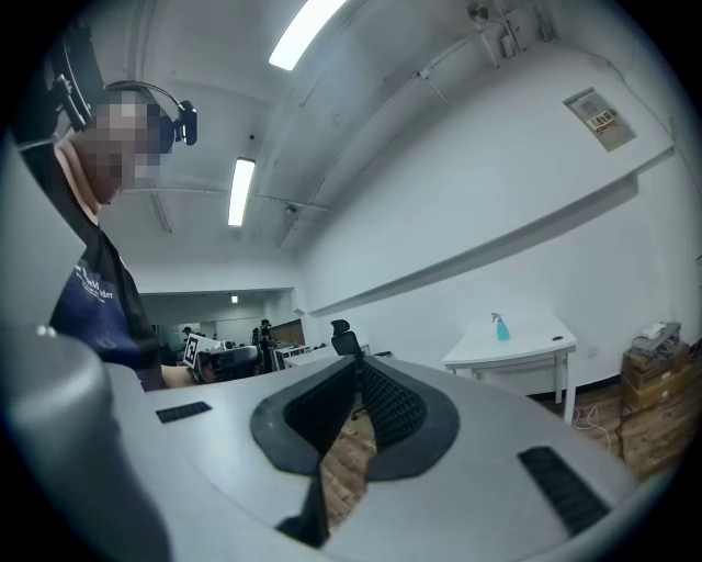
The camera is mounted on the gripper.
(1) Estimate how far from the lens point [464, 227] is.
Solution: 1.15 m
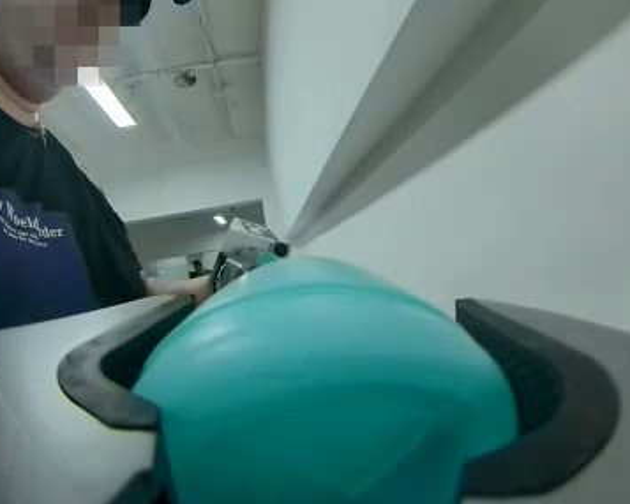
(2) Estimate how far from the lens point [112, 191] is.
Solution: 3.14 m
